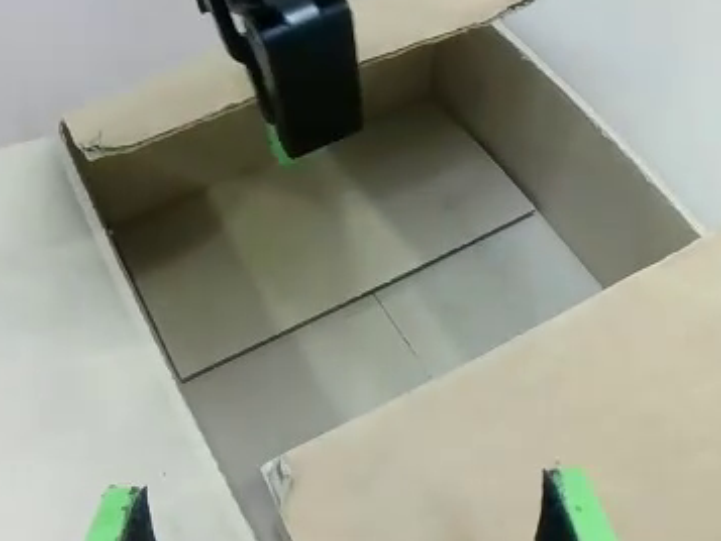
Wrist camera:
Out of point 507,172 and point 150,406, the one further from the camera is point 507,172.
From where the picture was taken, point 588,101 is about thirty-eight centimetres away.
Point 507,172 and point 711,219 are sixteen centimetres apart.
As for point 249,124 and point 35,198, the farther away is point 249,124.
